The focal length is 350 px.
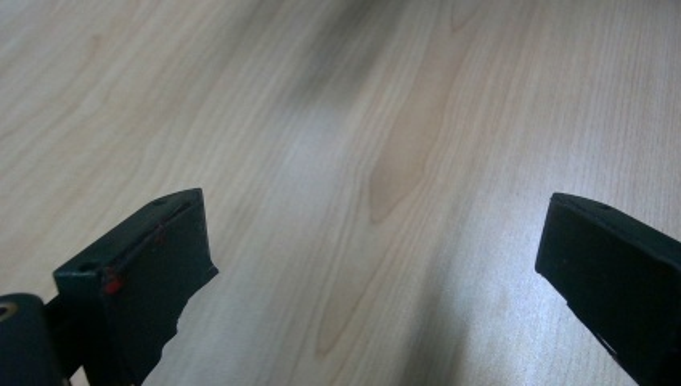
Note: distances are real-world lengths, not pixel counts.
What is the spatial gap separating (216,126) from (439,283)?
14.1 cm

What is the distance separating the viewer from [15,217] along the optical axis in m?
0.180

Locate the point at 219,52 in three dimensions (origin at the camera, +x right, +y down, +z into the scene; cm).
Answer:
(-7.6, -8.8, 21.7)

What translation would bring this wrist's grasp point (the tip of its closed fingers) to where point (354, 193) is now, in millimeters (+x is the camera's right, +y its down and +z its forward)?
(-3, -7, 52)

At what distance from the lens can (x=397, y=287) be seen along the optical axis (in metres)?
0.145

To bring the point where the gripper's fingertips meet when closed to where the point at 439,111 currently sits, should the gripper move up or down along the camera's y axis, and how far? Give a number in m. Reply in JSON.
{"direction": "up", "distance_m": 0.050}

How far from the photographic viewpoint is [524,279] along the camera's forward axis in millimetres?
142

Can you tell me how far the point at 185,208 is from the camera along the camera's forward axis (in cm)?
7.4

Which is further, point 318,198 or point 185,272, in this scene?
point 318,198

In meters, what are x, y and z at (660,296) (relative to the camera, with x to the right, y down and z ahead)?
(0.057, 0.018, 0.062)

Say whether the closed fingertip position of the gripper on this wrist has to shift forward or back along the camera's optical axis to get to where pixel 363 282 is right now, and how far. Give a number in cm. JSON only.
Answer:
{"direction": "forward", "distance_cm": 3.4}

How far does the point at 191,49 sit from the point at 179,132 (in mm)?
65

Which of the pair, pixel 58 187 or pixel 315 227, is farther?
pixel 58 187

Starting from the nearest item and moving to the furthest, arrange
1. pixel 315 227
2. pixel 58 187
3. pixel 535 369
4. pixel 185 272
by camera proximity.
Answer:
pixel 185 272 → pixel 535 369 → pixel 315 227 → pixel 58 187

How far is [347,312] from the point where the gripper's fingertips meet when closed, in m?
0.051

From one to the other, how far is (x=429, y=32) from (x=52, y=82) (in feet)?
0.786

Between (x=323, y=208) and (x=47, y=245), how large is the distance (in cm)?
13.8

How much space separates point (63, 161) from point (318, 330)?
17.1cm

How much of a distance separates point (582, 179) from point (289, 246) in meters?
0.137

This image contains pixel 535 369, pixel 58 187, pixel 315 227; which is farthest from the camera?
pixel 58 187

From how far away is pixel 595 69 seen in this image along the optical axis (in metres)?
0.184

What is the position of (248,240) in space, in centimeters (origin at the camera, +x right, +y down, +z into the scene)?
(-4.3, 2.2, 16.1)

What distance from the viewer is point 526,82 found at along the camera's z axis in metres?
0.184

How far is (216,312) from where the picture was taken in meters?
0.148

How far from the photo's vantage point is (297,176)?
6.81 inches

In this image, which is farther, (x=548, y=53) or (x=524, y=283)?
(x=548, y=53)

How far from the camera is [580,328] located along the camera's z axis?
0.132 m
